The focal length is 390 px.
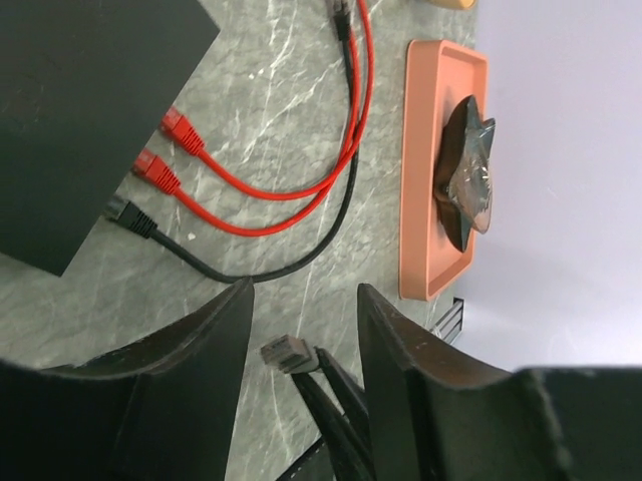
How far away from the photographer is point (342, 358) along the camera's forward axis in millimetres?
446

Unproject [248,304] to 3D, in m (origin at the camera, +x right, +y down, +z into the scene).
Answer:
(-0.025, 0.021, 0.136)

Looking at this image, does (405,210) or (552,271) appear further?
(552,271)

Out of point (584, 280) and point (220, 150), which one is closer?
point (220, 150)

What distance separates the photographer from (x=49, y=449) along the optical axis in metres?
0.043

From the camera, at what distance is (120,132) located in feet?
0.612

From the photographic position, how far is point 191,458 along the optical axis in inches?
3.11

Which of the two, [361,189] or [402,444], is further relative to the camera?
[361,189]

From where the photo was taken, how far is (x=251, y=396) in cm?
33.0

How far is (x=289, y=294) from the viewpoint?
351 mm

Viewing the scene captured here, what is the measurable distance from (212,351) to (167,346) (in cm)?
1.1

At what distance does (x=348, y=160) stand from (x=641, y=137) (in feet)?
1.722

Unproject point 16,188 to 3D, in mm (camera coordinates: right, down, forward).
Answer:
(-122, -22, 157)

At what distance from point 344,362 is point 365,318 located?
36.1 cm

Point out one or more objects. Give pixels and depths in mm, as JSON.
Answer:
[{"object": "black switch", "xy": [81, 111], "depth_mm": 172}]

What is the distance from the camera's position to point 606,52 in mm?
598

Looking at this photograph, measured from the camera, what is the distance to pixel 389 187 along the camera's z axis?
48.0 centimetres

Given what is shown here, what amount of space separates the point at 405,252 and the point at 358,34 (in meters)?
0.270
